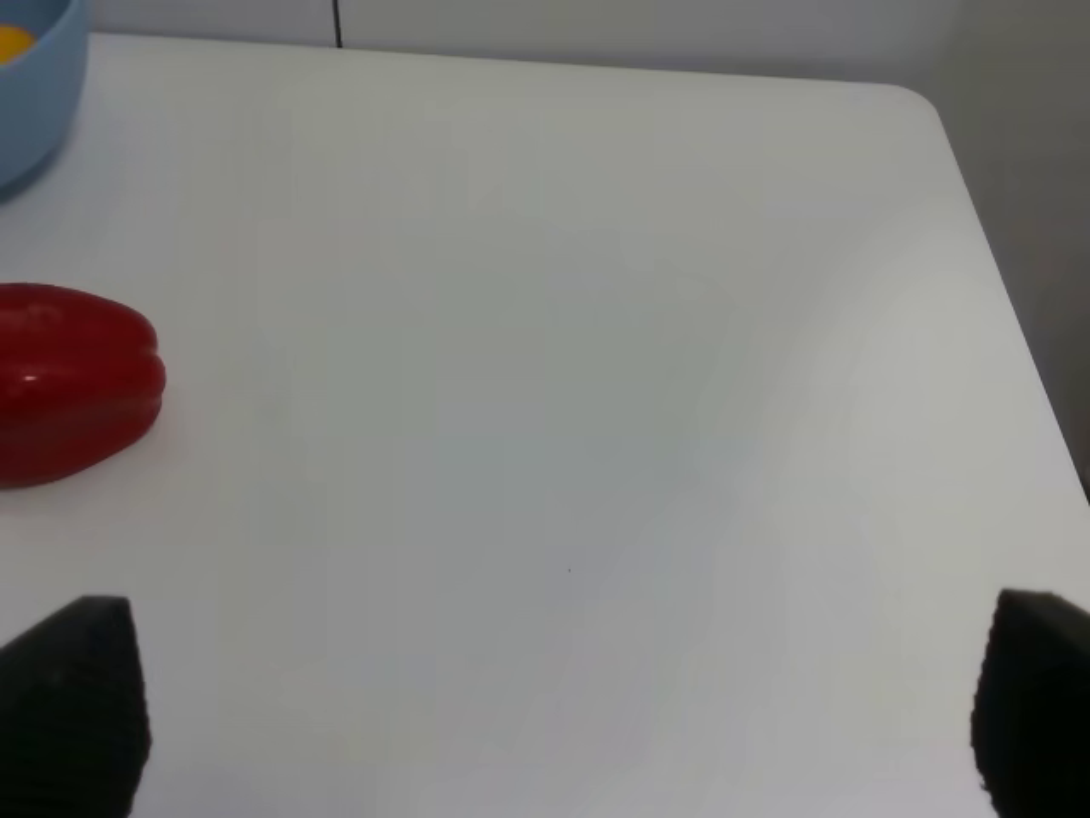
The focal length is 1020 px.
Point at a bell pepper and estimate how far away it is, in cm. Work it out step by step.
Location: (80, 367)
Edge pixels: (82, 293), (82, 469)
Size in pixels = 469 - 293 = 176 px
Actual size ≈ 7.6 cm
Distance from the camera = focal length · actual size / size in pixels = 1020 · 7.6 / 176 = 44.0 cm
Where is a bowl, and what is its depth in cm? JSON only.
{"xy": [43, 77], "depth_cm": 50.8}
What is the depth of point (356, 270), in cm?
54.9
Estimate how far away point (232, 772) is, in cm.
37.4
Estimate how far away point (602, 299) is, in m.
0.547
